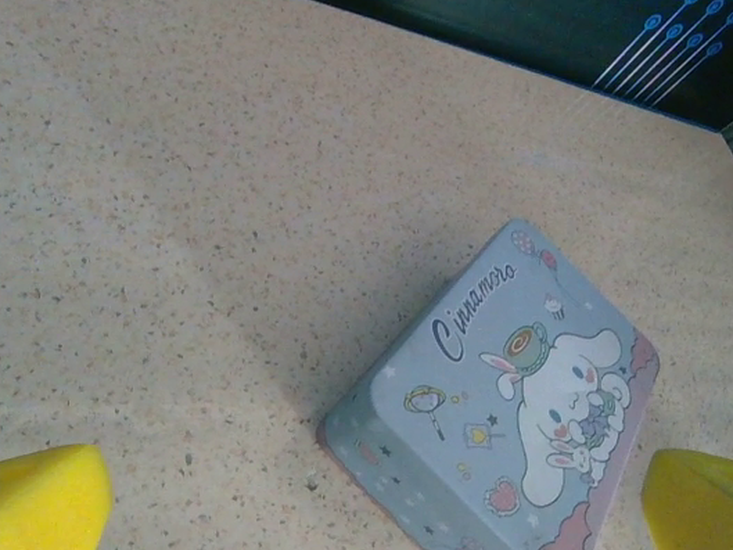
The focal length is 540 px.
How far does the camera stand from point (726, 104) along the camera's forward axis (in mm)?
737

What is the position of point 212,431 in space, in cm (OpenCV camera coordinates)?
(-7.8, 7.9, 27.3)

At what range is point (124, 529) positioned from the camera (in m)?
0.236

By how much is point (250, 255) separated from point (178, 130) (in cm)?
10.3

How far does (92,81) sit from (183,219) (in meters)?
0.117

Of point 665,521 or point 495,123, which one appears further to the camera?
point 495,123

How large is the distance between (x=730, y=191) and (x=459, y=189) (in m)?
0.442

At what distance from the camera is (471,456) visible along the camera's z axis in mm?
241

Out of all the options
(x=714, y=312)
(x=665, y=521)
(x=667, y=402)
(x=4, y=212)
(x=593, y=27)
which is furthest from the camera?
(x=593, y=27)

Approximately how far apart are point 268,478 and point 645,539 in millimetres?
257

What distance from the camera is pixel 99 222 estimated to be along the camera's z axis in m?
0.302

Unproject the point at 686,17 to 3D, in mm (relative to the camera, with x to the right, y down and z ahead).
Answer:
(361, -291, 603)

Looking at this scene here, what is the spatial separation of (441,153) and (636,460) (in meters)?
0.282

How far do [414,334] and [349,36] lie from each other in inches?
13.41

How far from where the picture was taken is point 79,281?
0.282m

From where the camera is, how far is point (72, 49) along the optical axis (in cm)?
35.5

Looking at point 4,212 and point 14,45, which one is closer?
point 4,212

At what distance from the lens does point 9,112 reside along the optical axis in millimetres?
313

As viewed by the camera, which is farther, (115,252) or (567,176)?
(567,176)

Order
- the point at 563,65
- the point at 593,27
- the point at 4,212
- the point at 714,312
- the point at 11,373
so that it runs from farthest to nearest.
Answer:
the point at 563,65 > the point at 593,27 > the point at 714,312 > the point at 4,212 > the point at 11,373

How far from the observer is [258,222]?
348 millimetres

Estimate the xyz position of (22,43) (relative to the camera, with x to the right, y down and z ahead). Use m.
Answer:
(-0.219, -0.147, 0.341)

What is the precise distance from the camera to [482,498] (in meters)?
0.233
